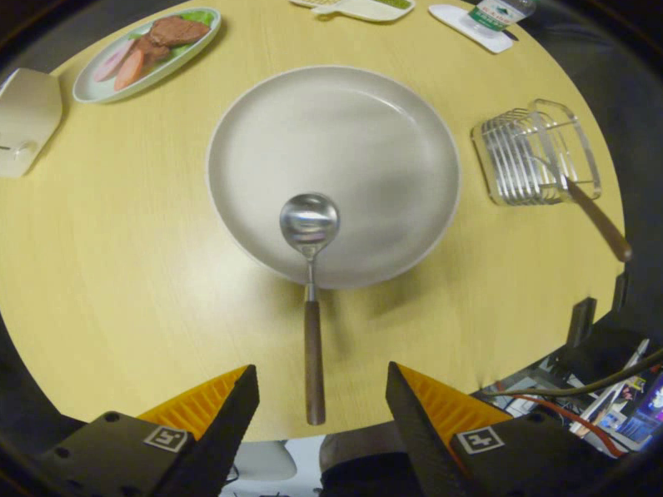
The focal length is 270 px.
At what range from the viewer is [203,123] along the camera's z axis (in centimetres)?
21.2

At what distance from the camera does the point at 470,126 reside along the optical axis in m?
0.242

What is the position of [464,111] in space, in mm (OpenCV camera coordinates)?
(145, -180, 241)

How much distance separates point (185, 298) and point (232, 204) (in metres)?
0.108

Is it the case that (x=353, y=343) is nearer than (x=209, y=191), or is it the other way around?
(x=209, y=191)

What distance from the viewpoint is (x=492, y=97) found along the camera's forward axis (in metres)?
0.245

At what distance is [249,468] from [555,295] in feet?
3.505

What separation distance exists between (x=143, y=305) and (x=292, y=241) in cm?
16.8

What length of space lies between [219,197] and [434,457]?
8.74 inches

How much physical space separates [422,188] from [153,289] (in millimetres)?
269

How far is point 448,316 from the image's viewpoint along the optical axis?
246mm

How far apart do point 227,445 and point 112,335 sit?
0.787ft

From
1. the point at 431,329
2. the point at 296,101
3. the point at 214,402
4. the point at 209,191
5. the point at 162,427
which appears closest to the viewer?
the point at 162,427

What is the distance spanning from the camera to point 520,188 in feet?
0.642

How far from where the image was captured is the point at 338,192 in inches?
8.90

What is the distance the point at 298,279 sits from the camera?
7.95 inches

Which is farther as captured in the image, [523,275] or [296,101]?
[523,275]

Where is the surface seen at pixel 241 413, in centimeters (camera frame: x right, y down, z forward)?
(-4.4, 8.9, 10.3)

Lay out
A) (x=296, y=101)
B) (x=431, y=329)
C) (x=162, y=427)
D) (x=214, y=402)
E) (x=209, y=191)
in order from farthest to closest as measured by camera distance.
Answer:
(x=431, y=329) → (x=296, y=101) → (x=209, y=191) → (x=214, y=402) → (x=162, y=427)

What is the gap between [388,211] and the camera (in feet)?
0.755

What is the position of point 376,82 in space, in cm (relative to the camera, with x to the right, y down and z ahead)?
(3.9, -17.2, 19.9)

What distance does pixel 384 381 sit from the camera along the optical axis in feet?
0.799

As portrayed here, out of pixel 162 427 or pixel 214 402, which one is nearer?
pixel 162 427
